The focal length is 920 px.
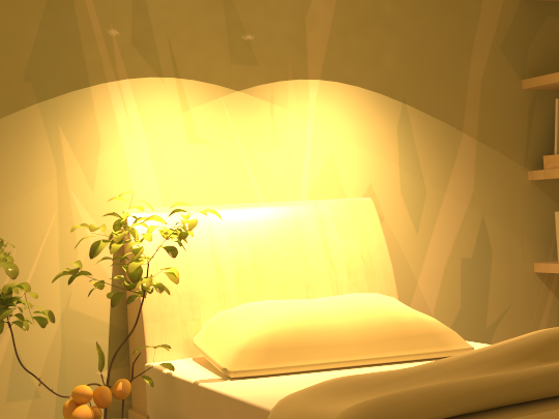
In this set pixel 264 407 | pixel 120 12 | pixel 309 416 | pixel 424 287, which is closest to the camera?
pixel 309 416

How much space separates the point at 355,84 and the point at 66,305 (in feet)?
4.73

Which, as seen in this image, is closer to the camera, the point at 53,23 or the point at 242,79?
the point at 53,23

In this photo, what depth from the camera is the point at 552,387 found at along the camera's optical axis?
199 cm

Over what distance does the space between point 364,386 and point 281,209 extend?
1.33 metres

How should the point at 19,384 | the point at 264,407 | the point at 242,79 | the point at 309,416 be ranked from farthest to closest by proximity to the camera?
1. the point at 242,79
2. the point at 19,384
3. the point at 264,407
4. the point at 309,416

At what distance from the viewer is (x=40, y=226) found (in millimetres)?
3055

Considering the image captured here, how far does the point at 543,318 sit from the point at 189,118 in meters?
1.85

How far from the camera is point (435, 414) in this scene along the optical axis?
5.91 ft

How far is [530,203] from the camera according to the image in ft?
13.4

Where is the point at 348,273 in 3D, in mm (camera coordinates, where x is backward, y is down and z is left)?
(-3428, 236, -252)

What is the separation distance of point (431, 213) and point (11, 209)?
1.72 m

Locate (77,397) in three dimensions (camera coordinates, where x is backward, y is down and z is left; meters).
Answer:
(-2.57, 0.53, 0.57)

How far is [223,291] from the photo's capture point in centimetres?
318

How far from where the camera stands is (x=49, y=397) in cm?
305

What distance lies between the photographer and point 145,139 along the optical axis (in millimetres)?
3242

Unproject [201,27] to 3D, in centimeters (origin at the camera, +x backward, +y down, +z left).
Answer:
(-336, -67, 29)

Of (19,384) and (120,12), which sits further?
(120,12)

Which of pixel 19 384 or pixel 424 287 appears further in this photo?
pixel 424 287

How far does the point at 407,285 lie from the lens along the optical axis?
376 centimetres

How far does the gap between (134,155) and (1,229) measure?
532mm

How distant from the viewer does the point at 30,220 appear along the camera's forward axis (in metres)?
3.04

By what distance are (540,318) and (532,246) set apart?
31 centimetres
